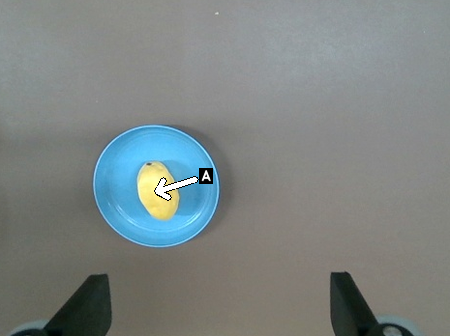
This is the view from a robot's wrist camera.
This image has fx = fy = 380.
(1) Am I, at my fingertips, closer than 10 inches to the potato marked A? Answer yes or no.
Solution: no
